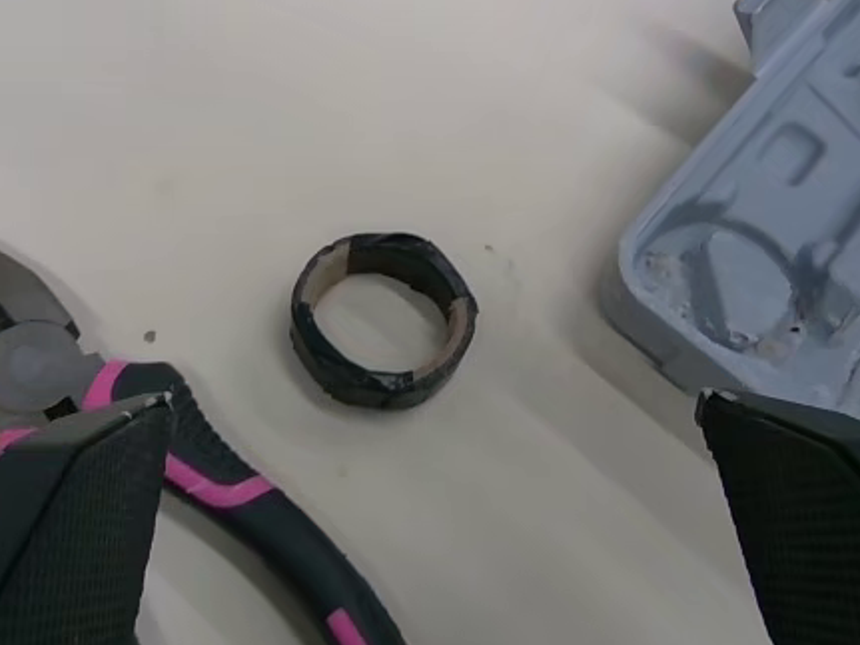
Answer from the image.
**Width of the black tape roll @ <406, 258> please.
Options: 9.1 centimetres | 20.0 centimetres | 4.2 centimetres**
4.2 centimetres

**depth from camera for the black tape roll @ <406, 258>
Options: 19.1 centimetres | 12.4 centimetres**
19.1 centimetres

